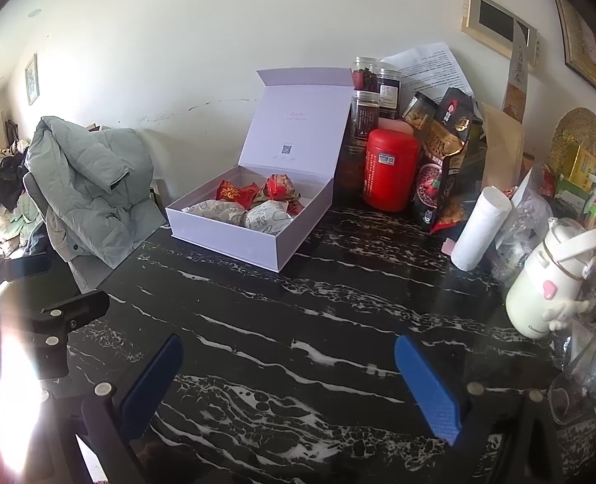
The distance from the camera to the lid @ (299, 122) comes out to 51.2 cm.
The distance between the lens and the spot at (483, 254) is 32.9 cm.
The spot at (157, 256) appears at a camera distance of 38.2 cm.
